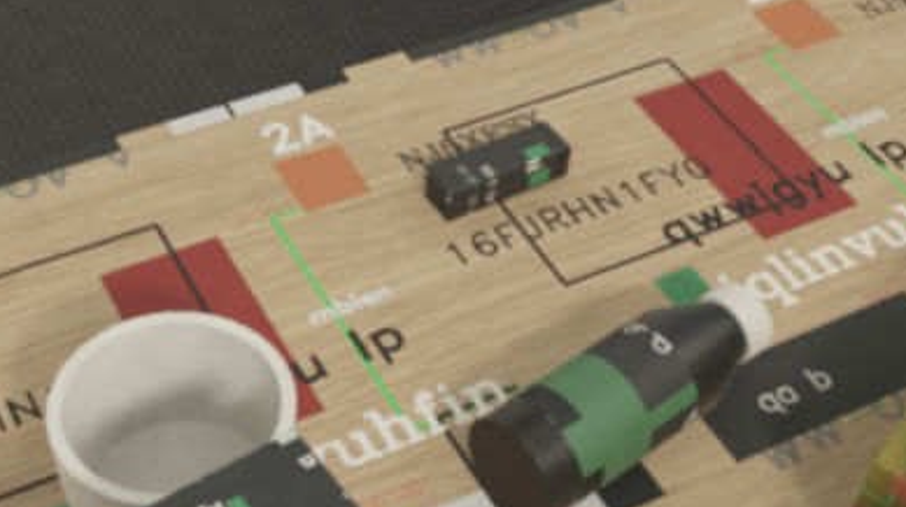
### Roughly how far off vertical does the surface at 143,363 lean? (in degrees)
2

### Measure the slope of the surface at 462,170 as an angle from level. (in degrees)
0

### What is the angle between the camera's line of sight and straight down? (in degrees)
44

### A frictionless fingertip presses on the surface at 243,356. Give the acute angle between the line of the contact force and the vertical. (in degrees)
88

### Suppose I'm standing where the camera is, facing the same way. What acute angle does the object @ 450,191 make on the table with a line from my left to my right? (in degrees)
32

